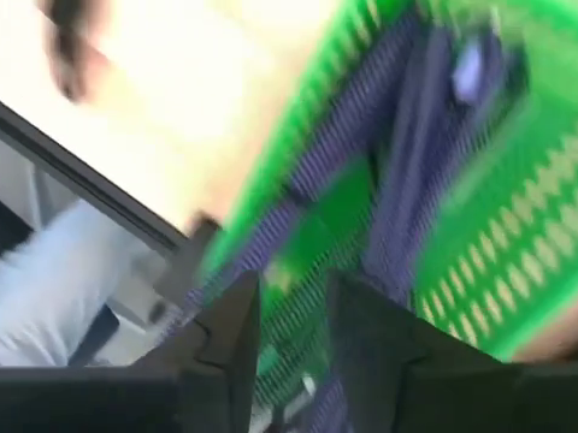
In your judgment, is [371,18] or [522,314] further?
[522,314]

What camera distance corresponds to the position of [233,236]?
152 mm

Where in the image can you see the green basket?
(502, 181)

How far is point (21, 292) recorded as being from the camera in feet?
1.827

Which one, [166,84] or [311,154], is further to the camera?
[166,84]

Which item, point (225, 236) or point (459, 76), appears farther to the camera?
point (225, 236)

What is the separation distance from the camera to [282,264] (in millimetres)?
159

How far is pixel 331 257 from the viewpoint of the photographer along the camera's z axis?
16.0 centimetres

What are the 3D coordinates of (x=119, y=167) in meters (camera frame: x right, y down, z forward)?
(-0.095, -0.027, 0.213)

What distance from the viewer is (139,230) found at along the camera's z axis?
0.733ft

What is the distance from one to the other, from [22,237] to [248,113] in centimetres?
64.7

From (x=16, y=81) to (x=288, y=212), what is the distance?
171mm

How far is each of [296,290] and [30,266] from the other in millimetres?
575

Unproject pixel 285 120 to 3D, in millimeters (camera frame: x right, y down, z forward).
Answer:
(-1, -33, 134)

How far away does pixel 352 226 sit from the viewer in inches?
6.20

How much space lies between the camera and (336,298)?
0.095 metres

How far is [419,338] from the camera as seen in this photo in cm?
6.9

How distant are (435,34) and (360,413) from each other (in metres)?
0.111
